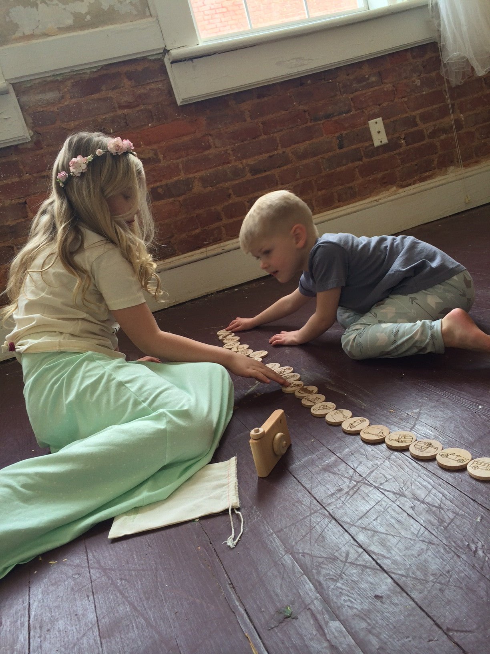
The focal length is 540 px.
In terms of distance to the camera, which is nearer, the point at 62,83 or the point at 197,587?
the point at 197,587

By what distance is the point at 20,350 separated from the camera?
4.62 ft

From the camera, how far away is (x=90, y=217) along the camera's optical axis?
146 cm

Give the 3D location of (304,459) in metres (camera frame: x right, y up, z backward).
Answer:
(0.12, -0.27, -1.11)

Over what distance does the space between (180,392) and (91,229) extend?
525mm

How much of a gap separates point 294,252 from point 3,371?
5.19 ft

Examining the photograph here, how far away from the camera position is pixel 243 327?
2.08 metres

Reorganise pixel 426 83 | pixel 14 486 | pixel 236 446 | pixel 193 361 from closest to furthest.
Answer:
pixel 14 486
pixel 236 446
pixel 193 361
pixel 426 83

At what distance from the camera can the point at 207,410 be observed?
129 centimetres

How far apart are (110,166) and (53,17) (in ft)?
4.79

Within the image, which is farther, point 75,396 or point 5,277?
point 5,277

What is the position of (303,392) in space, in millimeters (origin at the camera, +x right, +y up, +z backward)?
(155, -175, -1427)

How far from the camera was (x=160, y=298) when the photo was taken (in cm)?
276

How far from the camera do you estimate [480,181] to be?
318cm

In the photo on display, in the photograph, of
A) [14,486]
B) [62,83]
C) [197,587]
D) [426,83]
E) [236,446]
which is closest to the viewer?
[197,587]

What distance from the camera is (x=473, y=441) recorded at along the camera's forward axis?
39.4 inches

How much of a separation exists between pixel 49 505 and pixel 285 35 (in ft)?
8.38

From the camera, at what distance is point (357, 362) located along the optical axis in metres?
1.55

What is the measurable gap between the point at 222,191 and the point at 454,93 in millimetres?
1490

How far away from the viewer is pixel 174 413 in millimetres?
1189

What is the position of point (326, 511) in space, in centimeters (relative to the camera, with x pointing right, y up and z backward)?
(14, -31, -92)

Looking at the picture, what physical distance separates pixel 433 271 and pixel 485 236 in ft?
3.51

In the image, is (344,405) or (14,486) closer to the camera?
(14,486)
